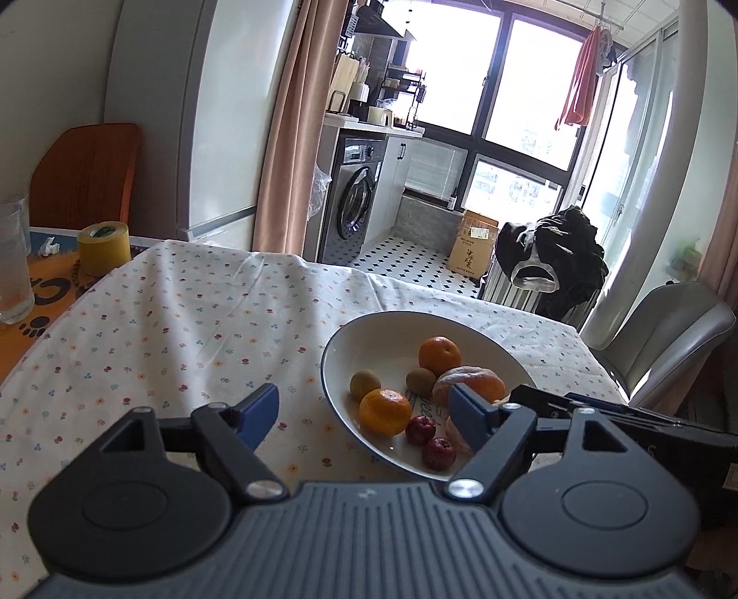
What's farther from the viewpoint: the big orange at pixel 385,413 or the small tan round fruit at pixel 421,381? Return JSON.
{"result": "small tan round fruit"}
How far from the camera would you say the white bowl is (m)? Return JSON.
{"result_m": 0.336}
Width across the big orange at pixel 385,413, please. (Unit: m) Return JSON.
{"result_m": 0.039}
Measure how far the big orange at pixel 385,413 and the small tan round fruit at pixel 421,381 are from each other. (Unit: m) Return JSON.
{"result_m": 0.065}
